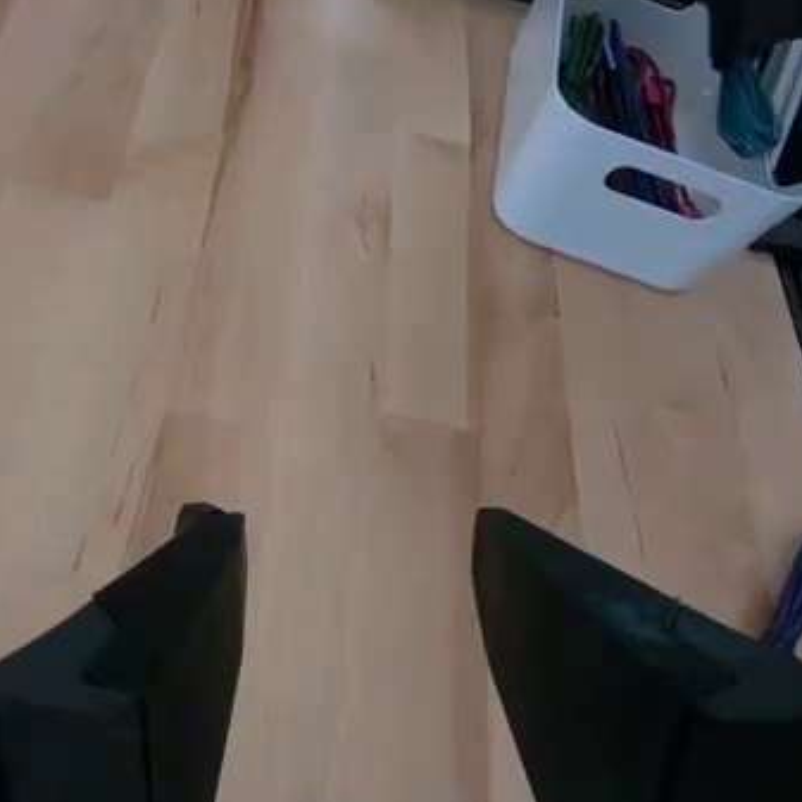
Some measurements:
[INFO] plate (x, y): no plate visible
